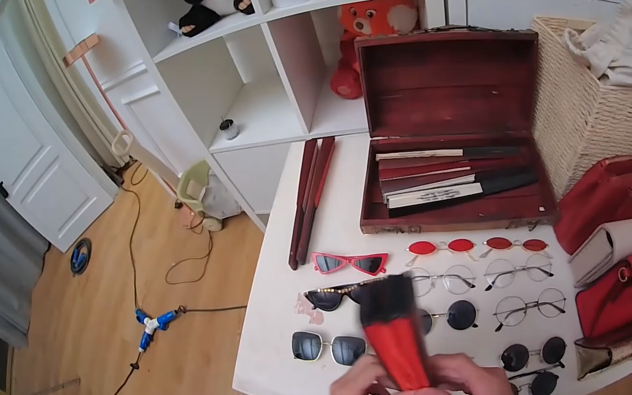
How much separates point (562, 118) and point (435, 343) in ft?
1.527

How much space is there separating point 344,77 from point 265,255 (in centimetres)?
50.3

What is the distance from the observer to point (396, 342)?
16.5 cm

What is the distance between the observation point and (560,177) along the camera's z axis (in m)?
0.446

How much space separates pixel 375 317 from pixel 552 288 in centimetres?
43.0

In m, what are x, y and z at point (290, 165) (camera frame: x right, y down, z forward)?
(-0.061, -0.076, 0.713)

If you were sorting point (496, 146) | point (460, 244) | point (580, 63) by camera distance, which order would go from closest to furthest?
1. point (580, 63)
2. point (460, 244)
3. point (496, 146)

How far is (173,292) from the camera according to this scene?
1512mm

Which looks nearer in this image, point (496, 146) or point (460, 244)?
point (460, 244)

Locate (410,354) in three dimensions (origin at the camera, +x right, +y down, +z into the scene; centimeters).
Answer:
(6.1, 11.1, 17.9)

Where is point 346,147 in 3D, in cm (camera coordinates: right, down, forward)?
(7.5, -12.4, 73.6)

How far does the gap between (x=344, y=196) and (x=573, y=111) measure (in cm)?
49.5

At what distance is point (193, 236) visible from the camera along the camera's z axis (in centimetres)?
173.6

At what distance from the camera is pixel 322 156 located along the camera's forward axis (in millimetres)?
711

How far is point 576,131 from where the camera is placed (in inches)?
14.10

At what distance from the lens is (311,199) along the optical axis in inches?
25.06

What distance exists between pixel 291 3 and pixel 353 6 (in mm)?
190

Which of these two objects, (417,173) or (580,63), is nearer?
(580,63)

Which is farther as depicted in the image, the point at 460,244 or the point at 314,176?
the point at 314,176

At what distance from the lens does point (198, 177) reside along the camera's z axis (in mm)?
1566

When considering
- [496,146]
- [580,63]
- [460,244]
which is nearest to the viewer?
[580,63]

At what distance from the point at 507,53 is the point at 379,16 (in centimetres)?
32.9

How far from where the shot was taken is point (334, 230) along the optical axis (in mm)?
602
